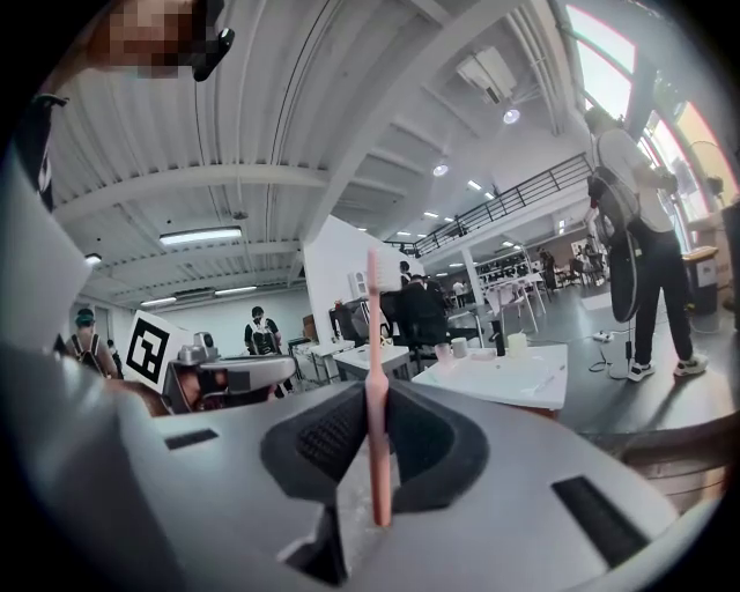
Q1. distance from camera to the spot at 325,434?
A1. 0.06 m

Q2. What is the distance between the camera and the spot at 266,146?
A2. 1.24 m

Q3. Now find how far the spot at 537,318 is from the spot at 356,157.
A3. 3.54 m

Q4. The spot at 523,323 — depth?
A4. 2.41 m

Q5. ok so the spot at 537,318 and the spot at 251,274, which one is further away from the camera in this shot
A5. the spot at 251,274

Q6. Depth-wise, which is further back, the spot at 356,157 or the spot at 271,257?
A6. the spot at 271,257

Q7. how far is the spot at 266,146 from the spot at 523,323 in real life
A7. 4.20 m

